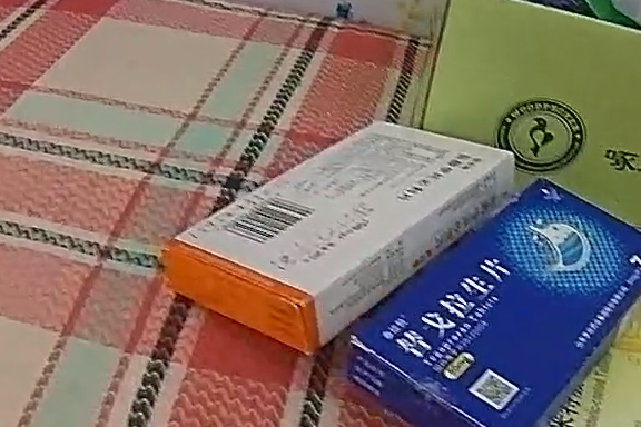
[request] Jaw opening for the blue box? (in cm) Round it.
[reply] 6
